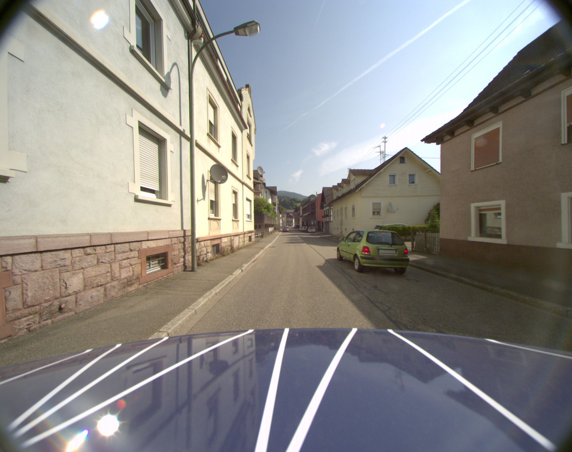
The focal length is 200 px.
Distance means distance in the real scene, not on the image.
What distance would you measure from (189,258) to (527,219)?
419 inches

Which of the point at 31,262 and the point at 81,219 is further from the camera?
the point at 81,219

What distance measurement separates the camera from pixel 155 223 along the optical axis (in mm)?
5210

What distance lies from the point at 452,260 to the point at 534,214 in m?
3.44

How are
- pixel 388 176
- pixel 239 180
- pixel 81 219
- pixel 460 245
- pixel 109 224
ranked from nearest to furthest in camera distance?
pixel 81 219, pixel 109 224, pixel 460 245, pixel 239 180, pixel 388 176

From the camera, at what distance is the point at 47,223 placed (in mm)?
2931

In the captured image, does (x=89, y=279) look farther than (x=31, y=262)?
Yes

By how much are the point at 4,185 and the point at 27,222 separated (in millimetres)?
504

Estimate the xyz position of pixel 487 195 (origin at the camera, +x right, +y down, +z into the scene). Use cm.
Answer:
(720, -117, 723)

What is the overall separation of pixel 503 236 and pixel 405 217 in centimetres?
1390

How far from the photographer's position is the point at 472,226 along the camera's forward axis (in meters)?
7.90

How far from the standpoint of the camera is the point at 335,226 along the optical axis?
31348 millimetres

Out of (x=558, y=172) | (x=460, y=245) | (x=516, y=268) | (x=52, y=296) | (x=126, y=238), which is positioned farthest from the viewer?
(x=460, y=245)

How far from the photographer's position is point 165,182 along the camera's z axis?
18.5 feet

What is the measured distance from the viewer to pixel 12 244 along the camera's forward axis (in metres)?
2.57

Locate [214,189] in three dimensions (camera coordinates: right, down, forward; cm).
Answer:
(-346, -186, 954)

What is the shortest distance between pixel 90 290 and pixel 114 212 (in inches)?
59.7

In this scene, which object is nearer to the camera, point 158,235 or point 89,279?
point 89,279

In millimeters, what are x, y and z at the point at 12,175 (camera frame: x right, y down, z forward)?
(-3524, -676, 2582)

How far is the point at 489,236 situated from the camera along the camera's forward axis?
752 cm

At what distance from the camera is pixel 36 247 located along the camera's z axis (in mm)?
2809

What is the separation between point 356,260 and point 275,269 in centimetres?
316

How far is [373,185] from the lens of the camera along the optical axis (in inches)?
775
